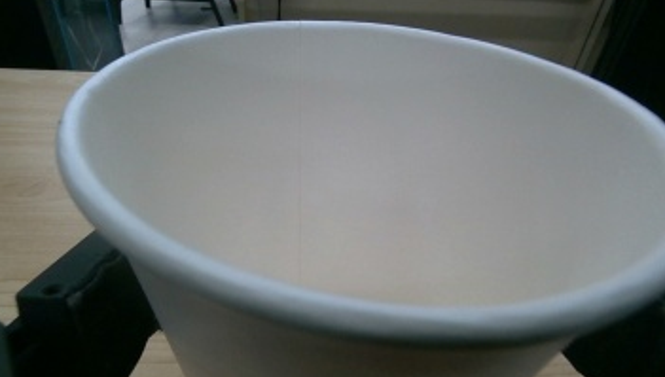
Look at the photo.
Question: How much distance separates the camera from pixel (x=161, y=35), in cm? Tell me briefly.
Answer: The z-distance from the camera to pixel (x=161, y=35) is 275.5cm.

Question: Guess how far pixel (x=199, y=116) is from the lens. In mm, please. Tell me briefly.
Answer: Along the camera's viewing axis, pixel (x=199, y=116) is 77mm out.

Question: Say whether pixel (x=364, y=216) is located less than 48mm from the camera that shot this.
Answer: No.

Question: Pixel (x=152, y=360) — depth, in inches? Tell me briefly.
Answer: The camera is separated from pixel (x=152, y=360) by 5.5in.

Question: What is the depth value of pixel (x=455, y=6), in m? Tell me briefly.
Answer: The estimated depth of pixel (x=455, y=6) from the camera is 1.412m.

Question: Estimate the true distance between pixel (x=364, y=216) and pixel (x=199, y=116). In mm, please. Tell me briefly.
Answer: Measured in 3D, the distance from pixel (x=364, y=216) to pixel (x=199, y=116) is 47mm.

